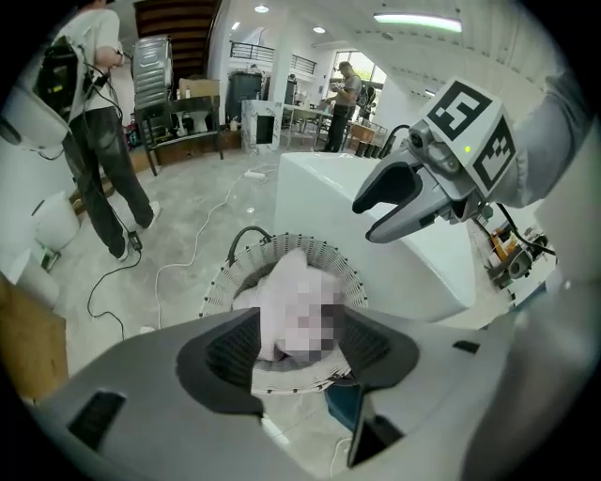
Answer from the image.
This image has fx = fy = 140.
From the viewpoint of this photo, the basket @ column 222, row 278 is 0.331 m away.
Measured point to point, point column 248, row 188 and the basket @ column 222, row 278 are 1.136 m apart.
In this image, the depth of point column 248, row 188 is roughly 1.254 m.
